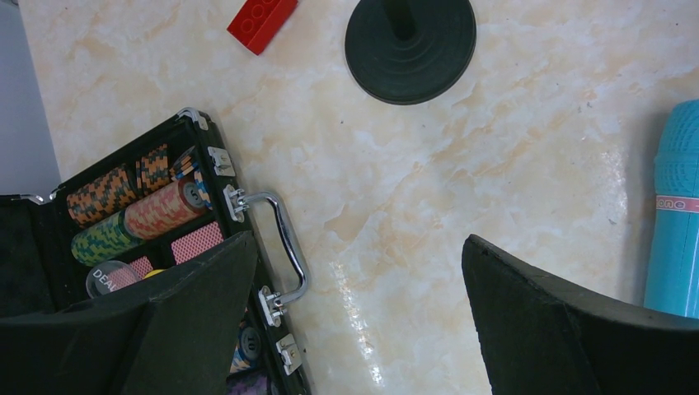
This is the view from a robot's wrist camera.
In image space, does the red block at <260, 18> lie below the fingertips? Nope.
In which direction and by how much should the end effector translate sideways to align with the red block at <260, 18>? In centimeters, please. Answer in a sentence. Centering the tool tip on the red block at <260, 18> calls for a sideways translation of 8.7 cm left.
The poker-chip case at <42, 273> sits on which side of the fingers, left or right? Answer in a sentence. To center on the poker-chip case at <42, 273>, the arm must translate left.
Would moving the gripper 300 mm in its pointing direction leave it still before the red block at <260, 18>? Nope.
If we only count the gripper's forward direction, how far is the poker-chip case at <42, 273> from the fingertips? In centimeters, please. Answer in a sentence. The fingertips would draw level with the poker-chip case at <42, 273> after a forward move of 9.3 cm.
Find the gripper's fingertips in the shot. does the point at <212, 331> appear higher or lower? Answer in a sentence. The point at <212, 331> is lower in the shot.
